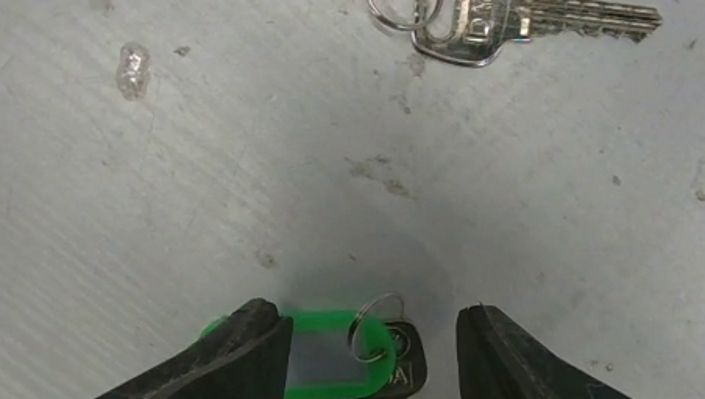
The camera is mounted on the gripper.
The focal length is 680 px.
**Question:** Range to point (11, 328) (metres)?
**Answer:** 0.168 m

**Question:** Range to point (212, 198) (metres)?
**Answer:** 0.159 m

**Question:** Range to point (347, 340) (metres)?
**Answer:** 0.161 m

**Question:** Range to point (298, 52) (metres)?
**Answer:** 0.152 m

